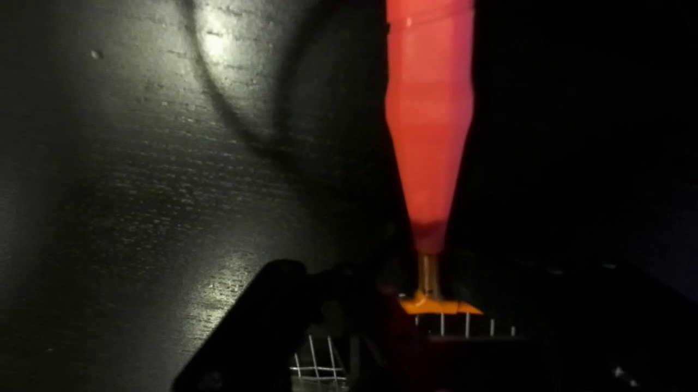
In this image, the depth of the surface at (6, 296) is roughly 0.20 m.
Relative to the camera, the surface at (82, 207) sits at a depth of 0.17 m.
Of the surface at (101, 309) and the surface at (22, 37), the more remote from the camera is the surface at (101, 309).
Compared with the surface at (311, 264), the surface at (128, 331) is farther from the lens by 0.03 m.
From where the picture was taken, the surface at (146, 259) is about 0.18 m away.
